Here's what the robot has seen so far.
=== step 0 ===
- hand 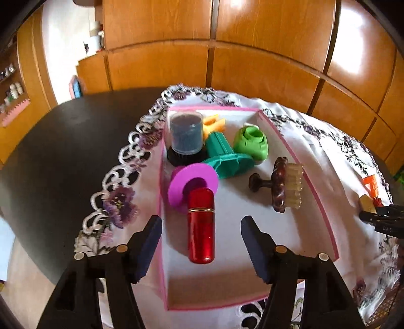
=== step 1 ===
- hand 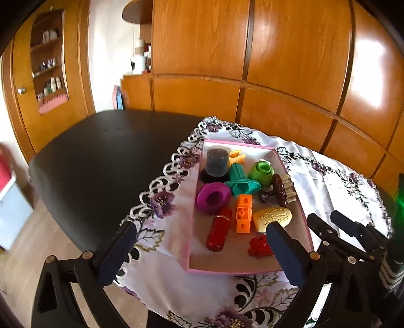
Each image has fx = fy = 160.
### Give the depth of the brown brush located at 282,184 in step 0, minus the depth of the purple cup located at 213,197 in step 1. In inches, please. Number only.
-4.1

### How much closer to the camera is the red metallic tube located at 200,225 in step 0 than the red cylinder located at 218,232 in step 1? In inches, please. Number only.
2.8

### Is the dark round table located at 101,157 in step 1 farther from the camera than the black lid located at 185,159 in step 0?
yes

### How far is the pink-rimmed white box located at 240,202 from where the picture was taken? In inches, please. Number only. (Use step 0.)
7.3

